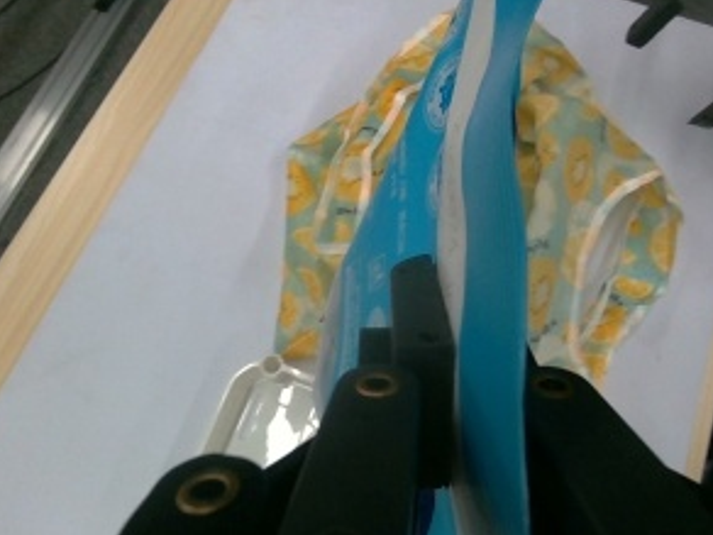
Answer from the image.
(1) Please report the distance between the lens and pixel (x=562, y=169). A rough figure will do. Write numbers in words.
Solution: fourteen inches
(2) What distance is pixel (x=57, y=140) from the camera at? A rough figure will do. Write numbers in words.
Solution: forty-seven inches
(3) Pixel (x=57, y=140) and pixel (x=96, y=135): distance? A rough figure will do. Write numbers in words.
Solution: thirty-three inches
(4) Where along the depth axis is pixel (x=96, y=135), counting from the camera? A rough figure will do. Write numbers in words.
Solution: nineteen inches
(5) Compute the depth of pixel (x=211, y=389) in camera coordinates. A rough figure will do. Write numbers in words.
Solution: sixteen inches
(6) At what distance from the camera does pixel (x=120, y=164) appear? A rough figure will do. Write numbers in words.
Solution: nineteen inches
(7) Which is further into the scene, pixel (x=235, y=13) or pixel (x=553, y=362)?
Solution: pixel (x=235, y=13)
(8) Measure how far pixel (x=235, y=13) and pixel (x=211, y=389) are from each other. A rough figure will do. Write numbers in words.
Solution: fourteen inches
